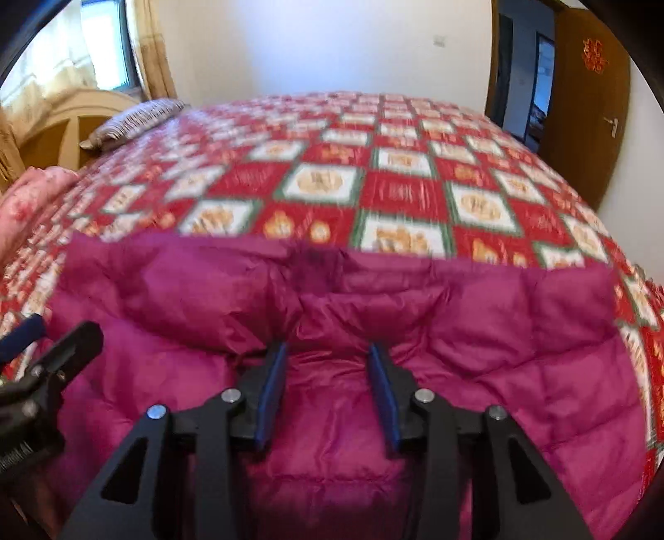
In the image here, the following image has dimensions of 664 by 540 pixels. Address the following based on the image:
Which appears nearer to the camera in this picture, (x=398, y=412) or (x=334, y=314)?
(x=398, y=412)

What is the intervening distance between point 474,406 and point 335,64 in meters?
1.794

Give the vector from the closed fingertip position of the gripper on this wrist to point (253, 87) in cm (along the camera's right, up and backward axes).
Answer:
(-47.8, 137.2, -117.9)

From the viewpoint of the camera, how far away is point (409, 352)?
116 mm

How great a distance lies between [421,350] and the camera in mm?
116

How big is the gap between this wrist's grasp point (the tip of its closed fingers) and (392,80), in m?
1.783

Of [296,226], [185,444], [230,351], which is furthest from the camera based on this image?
[296,226]

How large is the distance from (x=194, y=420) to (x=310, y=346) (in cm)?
6.4

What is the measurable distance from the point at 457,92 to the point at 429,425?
6.591 ft

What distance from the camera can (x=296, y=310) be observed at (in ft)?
0.387

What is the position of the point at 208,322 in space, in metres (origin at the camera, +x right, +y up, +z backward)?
(-0.052, -0.018, -0.107)

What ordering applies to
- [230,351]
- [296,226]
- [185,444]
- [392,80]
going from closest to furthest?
[185,444], [230,351], [296,226], [392,80]

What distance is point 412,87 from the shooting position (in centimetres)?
123.3

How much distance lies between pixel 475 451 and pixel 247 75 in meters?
1.974

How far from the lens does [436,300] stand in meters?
0.117

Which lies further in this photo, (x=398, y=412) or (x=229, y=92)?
(x=229, y=92)

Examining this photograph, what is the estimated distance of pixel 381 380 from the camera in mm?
89

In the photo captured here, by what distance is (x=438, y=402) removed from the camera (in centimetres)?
7.0

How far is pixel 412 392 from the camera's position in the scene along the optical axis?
0.079 meters

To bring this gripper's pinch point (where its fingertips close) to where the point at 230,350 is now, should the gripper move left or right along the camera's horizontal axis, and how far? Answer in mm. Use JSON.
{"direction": "left", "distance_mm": 43}

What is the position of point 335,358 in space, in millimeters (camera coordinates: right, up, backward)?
(6, -35, -118)

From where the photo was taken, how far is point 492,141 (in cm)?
43.4

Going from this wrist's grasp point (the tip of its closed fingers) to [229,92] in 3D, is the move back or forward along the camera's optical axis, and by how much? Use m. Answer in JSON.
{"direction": "forward", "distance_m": 1.191}

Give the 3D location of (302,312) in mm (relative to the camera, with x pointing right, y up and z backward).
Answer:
(-10, -14, -120)

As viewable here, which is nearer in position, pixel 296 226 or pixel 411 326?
pixel 411 326
